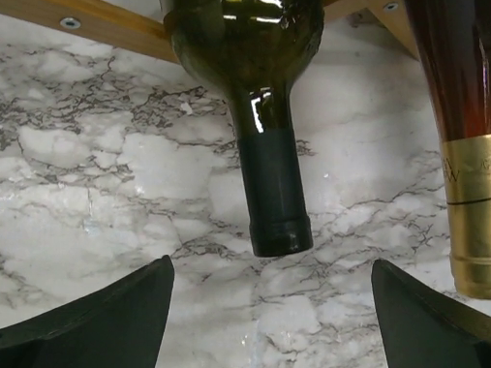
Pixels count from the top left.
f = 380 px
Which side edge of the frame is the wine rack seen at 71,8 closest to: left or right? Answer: Left
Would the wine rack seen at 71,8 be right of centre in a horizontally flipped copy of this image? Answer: Yes
